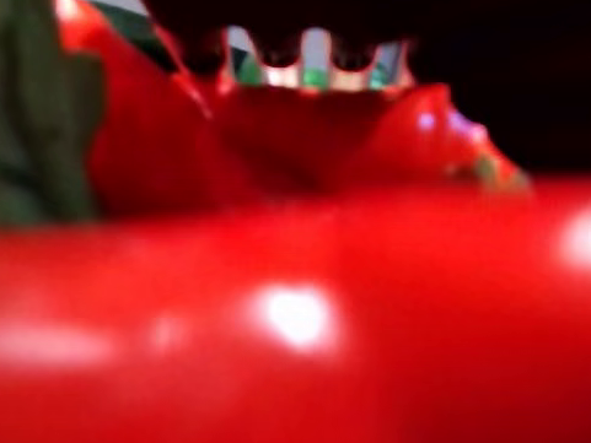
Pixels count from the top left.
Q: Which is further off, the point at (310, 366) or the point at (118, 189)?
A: The point at (118, 189)
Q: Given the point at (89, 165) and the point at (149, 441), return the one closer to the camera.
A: The point at (149, 441)
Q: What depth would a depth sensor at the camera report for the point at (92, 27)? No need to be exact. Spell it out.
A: Sixty-eight millimetres
